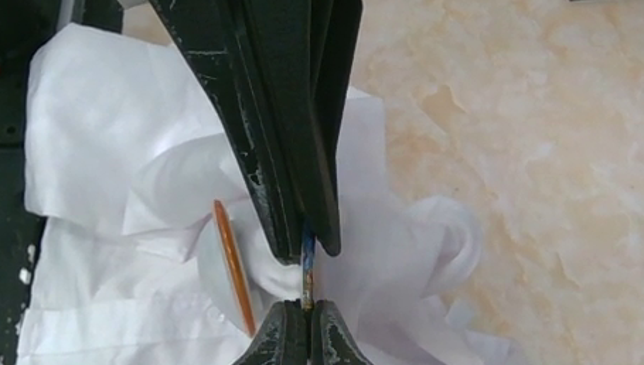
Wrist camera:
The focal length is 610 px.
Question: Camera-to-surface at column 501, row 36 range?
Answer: I'd estimate 49.2 centimeters.

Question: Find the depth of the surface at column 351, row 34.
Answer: Depth: 17.8 centimeters.

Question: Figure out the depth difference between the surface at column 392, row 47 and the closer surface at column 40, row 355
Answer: 12.4 centimeters, approximately.

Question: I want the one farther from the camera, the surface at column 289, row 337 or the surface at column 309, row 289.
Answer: The farther one is the surface at column 309, row 289.

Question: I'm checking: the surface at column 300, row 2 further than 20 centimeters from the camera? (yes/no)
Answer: No.

